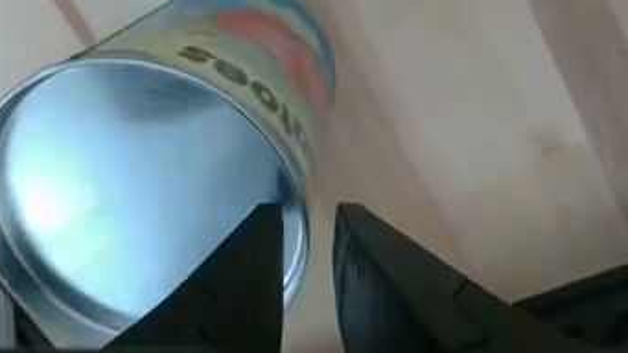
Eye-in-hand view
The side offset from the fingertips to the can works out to 3.0 cm left.
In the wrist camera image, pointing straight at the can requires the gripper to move up.
